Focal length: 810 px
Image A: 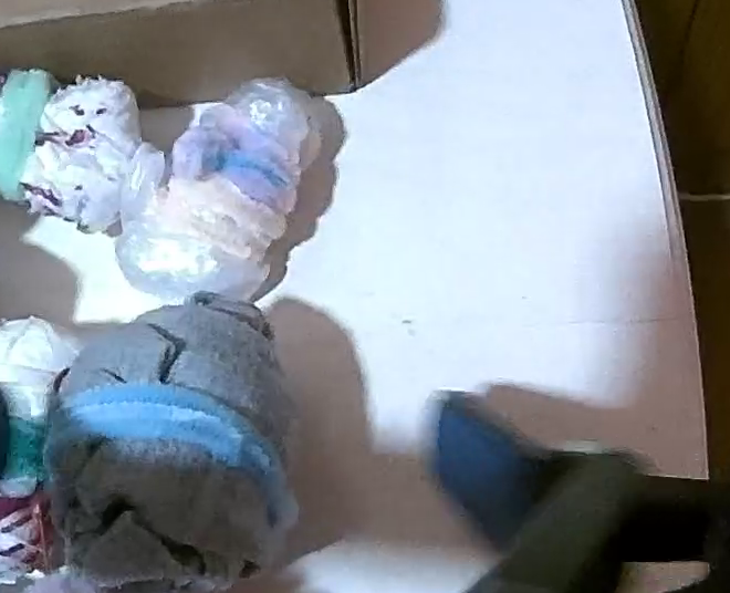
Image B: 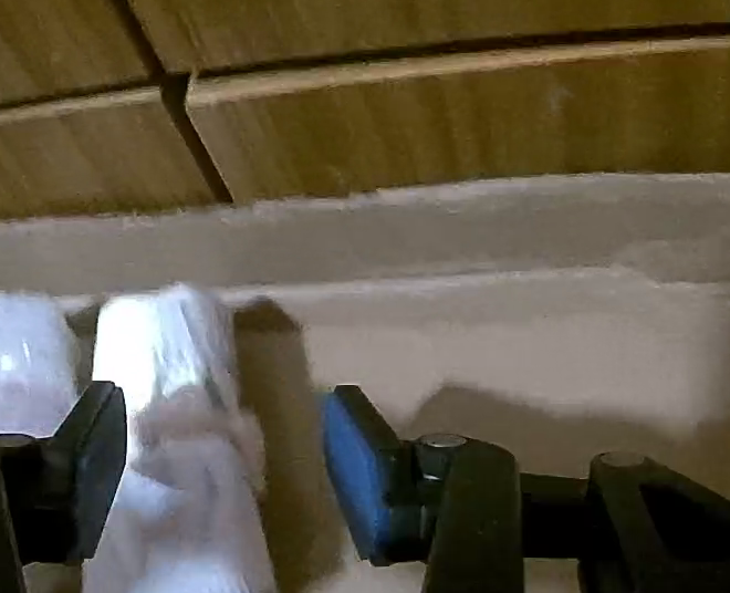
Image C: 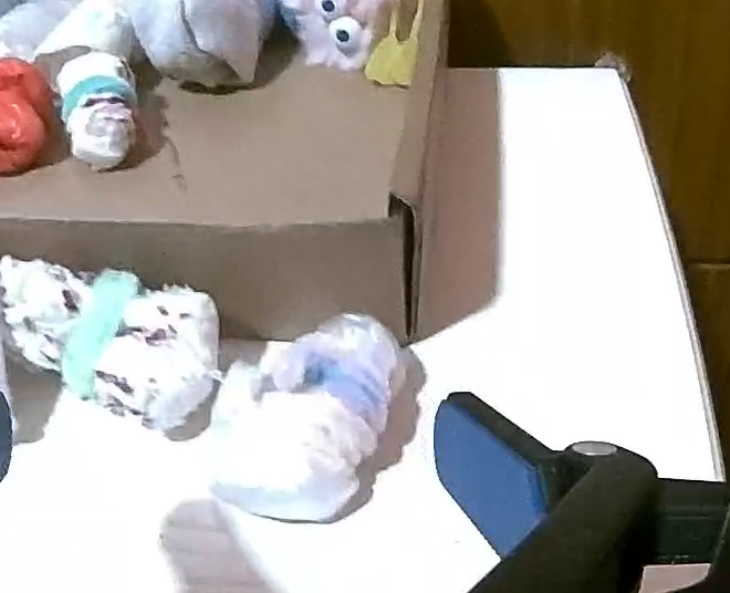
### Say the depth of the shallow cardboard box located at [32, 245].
22.4 cm

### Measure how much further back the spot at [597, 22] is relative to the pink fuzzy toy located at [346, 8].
5.4 cm

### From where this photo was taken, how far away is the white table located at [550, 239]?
27.0 cm

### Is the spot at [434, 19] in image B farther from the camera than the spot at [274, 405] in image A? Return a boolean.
true

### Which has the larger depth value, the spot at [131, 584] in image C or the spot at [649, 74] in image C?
the spot at [649, 74] in image C

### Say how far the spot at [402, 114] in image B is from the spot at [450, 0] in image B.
3.2 cm

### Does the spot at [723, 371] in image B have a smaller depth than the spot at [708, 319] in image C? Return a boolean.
true

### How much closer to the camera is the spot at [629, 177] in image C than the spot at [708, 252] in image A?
54.2 cm

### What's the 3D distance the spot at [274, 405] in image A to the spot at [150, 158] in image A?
7.5 cm

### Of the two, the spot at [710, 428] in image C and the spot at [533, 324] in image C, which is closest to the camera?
the spot at [710, 428] in image C

